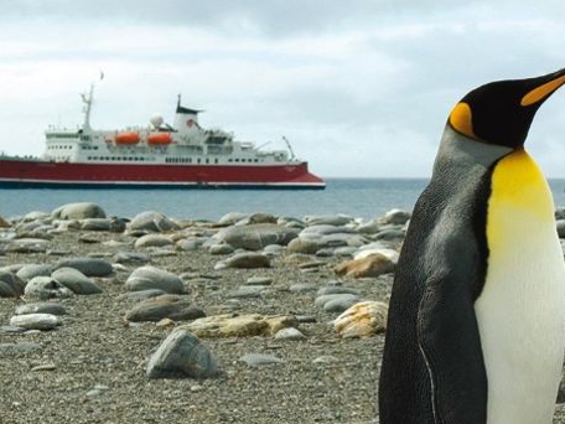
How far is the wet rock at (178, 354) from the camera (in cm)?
629.7
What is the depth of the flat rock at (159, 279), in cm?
934.4
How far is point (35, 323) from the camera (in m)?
7.78
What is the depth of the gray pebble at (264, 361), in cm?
659.0
